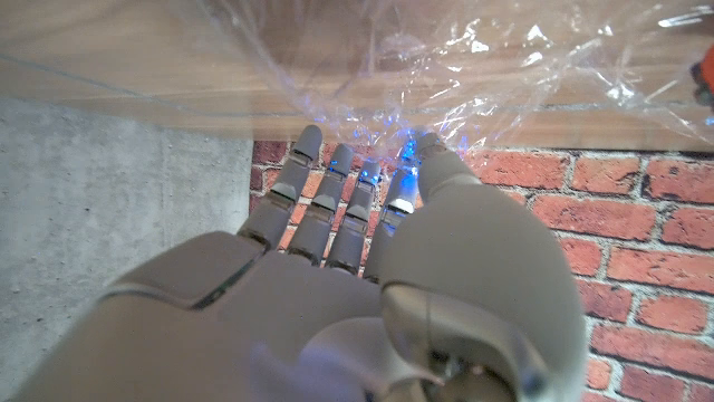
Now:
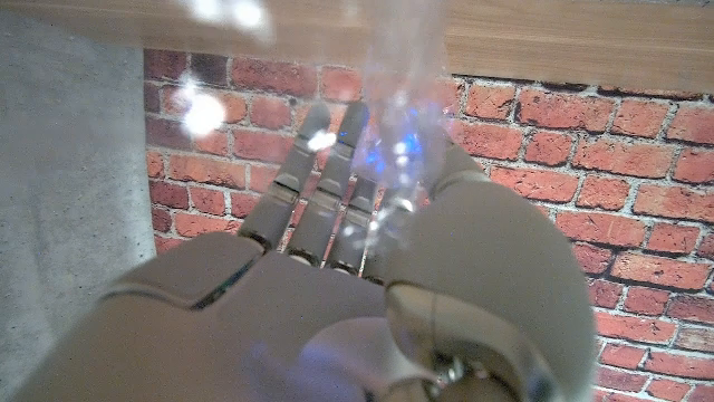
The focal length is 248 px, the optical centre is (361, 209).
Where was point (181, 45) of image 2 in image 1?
[283, 135]
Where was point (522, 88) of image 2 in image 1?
[650, 159]
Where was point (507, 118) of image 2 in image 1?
[630, 193]
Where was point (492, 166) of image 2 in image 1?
[613, 247]
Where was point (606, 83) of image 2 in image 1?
out of view
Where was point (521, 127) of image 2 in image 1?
[653, 203]
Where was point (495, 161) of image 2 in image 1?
[617, 241]
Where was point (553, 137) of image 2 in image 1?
[707, 215]
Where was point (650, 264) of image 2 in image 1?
out of view
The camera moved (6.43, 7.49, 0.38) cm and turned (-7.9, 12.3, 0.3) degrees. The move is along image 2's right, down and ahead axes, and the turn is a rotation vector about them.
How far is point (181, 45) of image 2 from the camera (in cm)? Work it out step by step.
Match in image 1: (283, 135)
Lens distortion: small, but non-square pixels can throw off triangulation
Estimated depth ≈ 48.4 cm
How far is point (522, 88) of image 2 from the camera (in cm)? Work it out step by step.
Match in image 1: (650, 159)
Lens distortion: small, but non-square pixels can throw off triangulation
Estimated depth ≈ 47.7 cm
